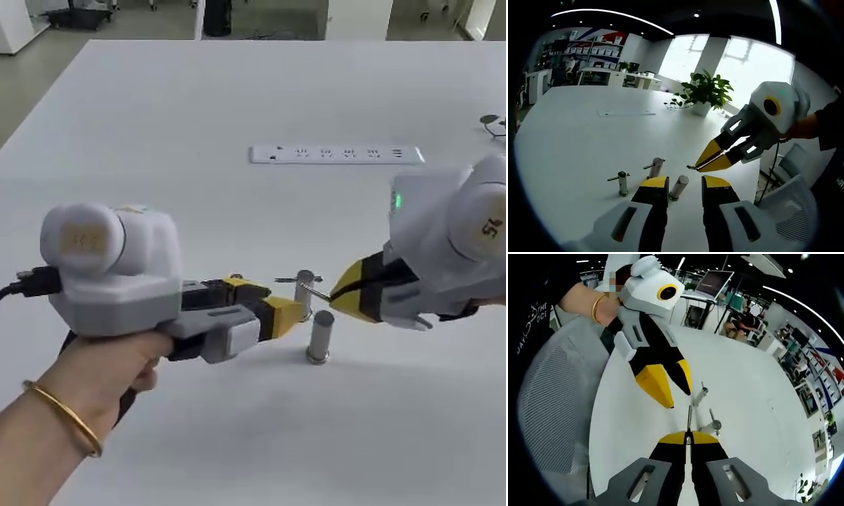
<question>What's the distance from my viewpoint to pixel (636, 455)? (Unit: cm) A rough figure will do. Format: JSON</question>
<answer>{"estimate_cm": 16}</answer>
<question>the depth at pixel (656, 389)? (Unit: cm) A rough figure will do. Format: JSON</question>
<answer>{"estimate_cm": 11}</answer>
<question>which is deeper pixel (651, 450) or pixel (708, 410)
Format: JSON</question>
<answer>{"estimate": "pixel (708, 410)"}</answer>
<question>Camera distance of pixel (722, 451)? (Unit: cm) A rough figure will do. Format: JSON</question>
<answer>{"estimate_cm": 6}</answer>
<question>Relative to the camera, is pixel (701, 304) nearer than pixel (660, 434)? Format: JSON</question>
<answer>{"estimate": false}</answer>
